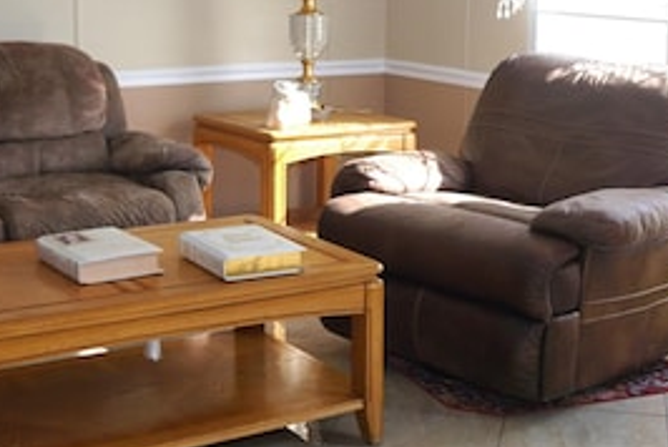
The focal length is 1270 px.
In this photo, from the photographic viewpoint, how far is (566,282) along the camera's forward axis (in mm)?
3435

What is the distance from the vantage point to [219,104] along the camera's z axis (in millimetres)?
5361

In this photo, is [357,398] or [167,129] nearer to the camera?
[357,398]

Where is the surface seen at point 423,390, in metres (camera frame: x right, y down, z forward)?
(0.25, 0.48, 3.71)

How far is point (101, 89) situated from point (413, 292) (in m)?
1.57

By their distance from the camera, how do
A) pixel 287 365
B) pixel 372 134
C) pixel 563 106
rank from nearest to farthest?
pixel 287 365, pixel 563 106, pixel 372 134

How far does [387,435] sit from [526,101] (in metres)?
1.47

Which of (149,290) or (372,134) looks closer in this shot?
(149,290)

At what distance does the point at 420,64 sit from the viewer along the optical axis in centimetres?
566

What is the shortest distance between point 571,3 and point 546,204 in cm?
108

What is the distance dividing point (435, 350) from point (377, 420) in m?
0.42

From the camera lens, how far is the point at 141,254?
9.98ft

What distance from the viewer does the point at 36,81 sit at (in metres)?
4.45

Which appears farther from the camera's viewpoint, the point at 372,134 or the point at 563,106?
the point at 372,134

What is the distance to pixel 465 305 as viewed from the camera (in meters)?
3.58

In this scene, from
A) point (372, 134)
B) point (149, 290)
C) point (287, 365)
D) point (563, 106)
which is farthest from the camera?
point (372, 134)

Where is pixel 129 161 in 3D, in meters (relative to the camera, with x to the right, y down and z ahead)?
(-0.71, -0.22, 4.41)

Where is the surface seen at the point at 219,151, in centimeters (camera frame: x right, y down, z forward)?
(-49, -31, 543)

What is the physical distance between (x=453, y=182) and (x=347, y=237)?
2.00 ft

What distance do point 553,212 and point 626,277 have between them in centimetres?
29

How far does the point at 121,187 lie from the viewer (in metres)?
4.20

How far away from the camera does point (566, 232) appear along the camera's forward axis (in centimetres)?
343

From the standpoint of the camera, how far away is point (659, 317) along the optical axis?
374 cm
